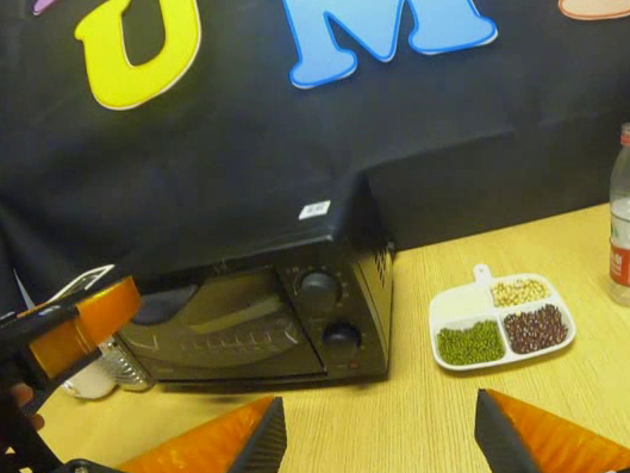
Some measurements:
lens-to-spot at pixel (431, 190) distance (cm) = 56.2
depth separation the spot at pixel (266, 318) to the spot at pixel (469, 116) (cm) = 14.2
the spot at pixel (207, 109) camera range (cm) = 58.9
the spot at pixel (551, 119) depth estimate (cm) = 47.4
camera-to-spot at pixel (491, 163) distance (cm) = 52.4
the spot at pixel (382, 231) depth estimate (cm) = 57.5
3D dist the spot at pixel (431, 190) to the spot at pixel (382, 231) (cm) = 10.6
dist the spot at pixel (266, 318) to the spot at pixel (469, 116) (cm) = 42.5
